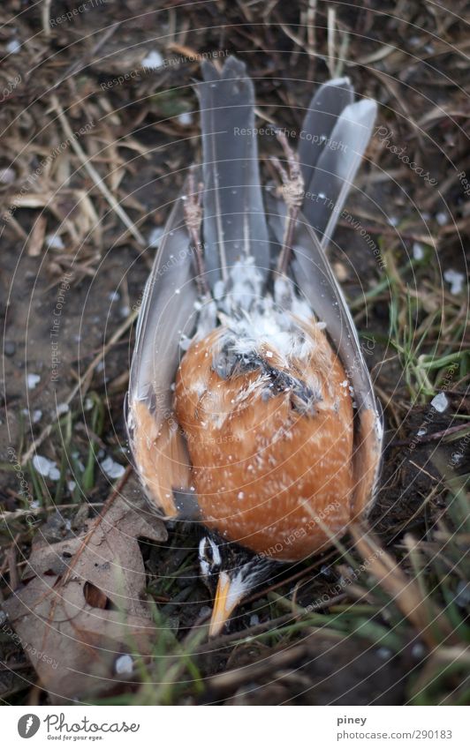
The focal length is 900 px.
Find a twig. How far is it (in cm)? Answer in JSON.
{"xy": [78, 385], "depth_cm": 37.4}
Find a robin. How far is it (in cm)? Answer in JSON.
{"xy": [255, 344], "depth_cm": 34.6}
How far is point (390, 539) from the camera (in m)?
0.322
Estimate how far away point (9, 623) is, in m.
0.323
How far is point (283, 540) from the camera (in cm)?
31.3
